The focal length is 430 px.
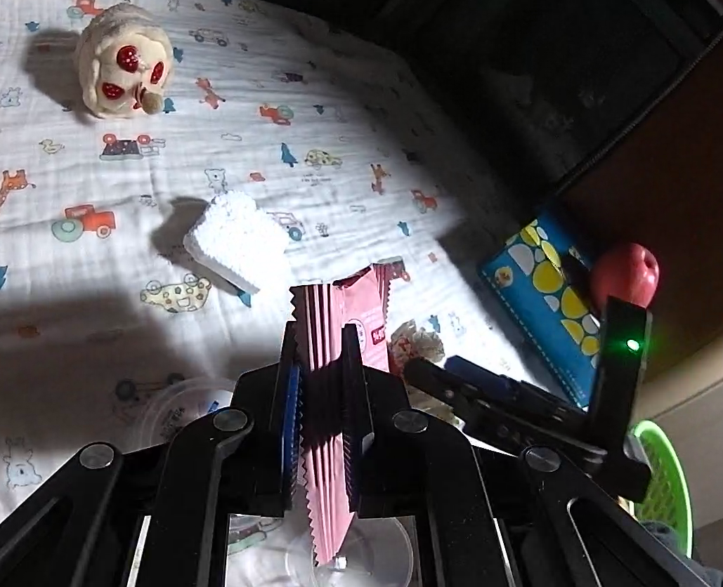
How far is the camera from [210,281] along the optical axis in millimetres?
280

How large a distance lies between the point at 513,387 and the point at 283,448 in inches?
9.80

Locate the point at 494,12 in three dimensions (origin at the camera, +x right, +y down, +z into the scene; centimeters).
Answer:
(25.4, -48.9, 63.0)

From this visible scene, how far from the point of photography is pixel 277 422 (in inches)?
3.35

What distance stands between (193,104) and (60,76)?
13.1cm

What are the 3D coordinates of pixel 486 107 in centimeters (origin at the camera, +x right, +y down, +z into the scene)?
(23.3, -32.6, 70.8)

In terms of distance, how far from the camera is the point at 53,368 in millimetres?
188

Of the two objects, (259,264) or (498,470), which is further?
(259,264)

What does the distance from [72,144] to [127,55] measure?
79 millimetres

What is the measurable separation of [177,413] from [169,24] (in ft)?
1.389

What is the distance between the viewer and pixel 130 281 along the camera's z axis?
243 mm

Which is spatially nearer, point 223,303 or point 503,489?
point 503,489

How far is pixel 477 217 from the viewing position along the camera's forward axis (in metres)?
0.563

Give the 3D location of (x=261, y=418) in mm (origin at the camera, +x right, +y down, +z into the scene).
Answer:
(-20, 27, 88)

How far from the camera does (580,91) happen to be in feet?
1.956

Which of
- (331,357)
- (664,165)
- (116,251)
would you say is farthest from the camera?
(664,165)

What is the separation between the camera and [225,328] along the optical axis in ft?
0.891

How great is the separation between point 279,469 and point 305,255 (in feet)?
0.918

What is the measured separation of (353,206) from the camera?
1.369 ft

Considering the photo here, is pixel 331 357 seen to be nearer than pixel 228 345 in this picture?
Yes

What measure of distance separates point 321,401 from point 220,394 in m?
0.134

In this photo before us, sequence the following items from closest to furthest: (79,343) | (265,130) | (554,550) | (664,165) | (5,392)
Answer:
1. (554,550)
2. (5,392)
3. (79,343)
4. (265,130)
5. (664,165)

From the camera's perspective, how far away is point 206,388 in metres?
0.226
